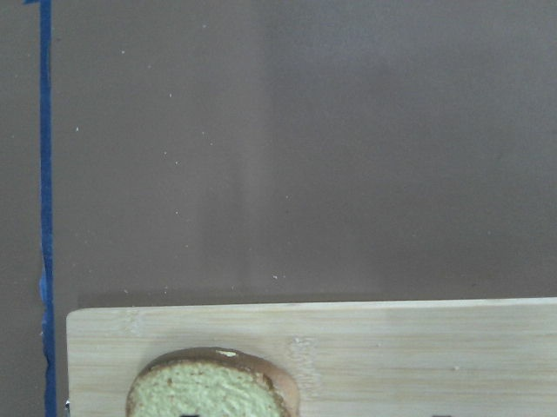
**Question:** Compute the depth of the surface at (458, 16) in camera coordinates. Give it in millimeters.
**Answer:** In this image, the depth of the surface at (458, 16) is roughly 252 mm.

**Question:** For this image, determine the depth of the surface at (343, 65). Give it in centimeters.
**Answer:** From the viewpoint of this photo, the surface at (343, 65) is 26.5 cm away.

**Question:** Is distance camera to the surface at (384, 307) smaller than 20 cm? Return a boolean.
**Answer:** false

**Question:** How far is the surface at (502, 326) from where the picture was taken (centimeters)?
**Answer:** The range from the camera to the surface at (502, 326) is 22.9 cm.

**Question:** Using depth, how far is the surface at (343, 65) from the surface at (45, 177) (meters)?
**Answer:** The distance from the surface at (343, 65) to the surface at (45, 177) is 0.235 m.

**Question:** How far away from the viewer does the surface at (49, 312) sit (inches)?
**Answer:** From the viewpoint of this photo, the surface at (49, 312) is 11.8 in away.

